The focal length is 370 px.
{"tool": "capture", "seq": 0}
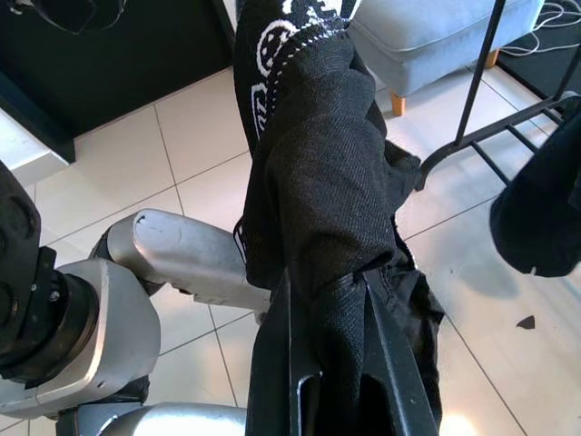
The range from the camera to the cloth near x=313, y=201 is 77 mm.
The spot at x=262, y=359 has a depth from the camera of 68 mm.
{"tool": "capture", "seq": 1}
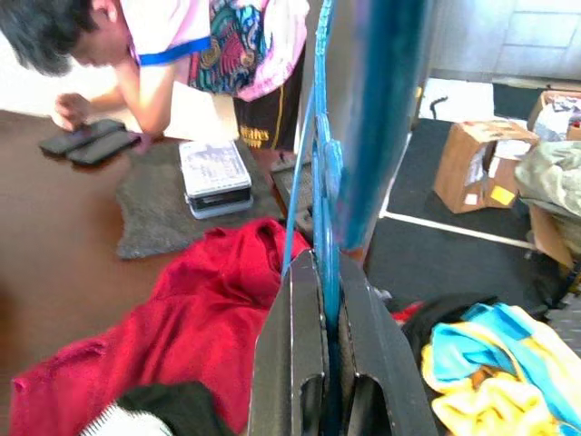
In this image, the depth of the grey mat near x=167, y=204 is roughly 536 mm.
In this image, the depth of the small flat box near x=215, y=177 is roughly 512 mm.
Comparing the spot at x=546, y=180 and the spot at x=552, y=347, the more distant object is the spot at x=546, y=180.
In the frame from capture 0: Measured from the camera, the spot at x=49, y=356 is 252 mm away.
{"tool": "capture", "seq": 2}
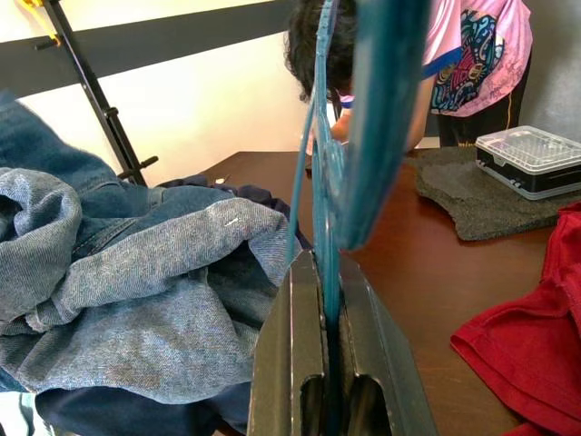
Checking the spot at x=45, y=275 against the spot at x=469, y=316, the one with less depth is the spot at x=45, y=275.
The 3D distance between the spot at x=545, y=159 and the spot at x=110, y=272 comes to 518 mm.
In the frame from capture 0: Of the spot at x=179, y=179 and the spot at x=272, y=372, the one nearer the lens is the spot at x=272, y=372.
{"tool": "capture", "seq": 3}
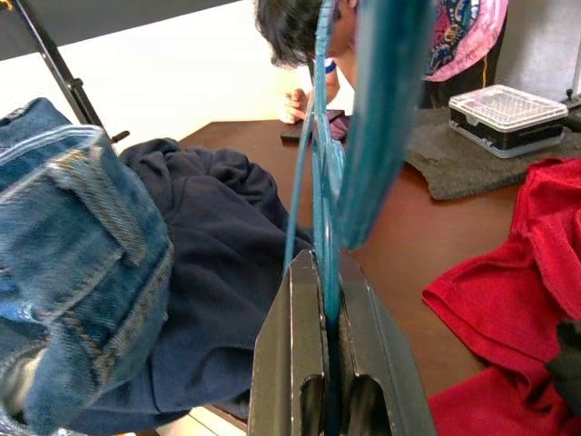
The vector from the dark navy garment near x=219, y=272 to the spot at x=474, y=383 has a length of 183 mm.
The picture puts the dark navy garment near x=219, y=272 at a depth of 244 mm.
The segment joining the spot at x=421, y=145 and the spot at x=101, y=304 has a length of 510 mm.
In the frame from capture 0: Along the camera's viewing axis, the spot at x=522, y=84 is 1152 mm out.
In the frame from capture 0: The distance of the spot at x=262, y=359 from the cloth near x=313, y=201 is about 32 mm.
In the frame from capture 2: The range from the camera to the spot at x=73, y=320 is 168 mm.
